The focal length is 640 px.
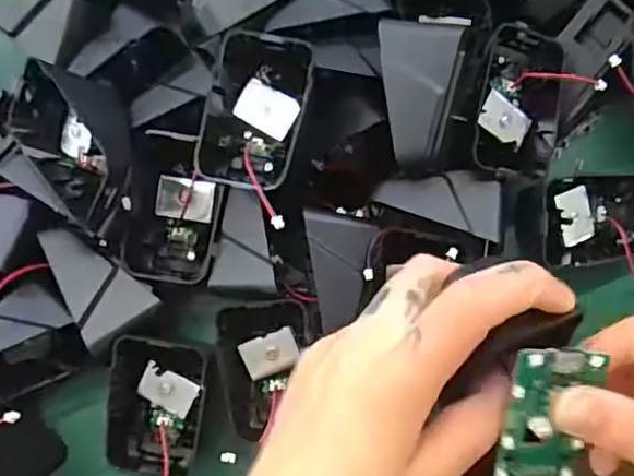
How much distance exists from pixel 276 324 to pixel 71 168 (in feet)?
0.393

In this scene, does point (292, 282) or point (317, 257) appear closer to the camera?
point (317, 257)

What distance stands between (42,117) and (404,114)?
0.542 feet

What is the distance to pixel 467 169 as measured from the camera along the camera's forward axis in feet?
1.005

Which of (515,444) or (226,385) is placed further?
(226,385)

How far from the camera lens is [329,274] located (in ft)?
0.983

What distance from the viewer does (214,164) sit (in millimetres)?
308

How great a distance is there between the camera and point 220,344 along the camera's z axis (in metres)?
0.308

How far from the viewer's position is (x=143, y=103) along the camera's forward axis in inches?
13.18

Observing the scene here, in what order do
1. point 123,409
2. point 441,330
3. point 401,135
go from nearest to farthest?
point 441,330, point 401,135, point 123,409

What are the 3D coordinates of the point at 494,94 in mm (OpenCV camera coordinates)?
(89, -70, 311)

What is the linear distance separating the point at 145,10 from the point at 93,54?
34 mm

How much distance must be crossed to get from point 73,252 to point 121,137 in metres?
0.065

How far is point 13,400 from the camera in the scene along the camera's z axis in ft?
1.106

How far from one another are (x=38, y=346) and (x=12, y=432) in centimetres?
4.5

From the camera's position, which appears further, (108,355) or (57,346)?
(57,346)

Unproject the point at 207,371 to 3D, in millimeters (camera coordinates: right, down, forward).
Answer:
(-49, 63, 305)

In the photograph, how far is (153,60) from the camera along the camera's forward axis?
350mm

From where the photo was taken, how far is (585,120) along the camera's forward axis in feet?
1.100

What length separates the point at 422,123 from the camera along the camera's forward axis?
0.290 meters

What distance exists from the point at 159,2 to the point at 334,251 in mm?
154

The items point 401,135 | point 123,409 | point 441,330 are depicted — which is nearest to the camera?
point 441,330

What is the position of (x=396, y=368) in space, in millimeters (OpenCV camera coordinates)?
(26, 42, 201)
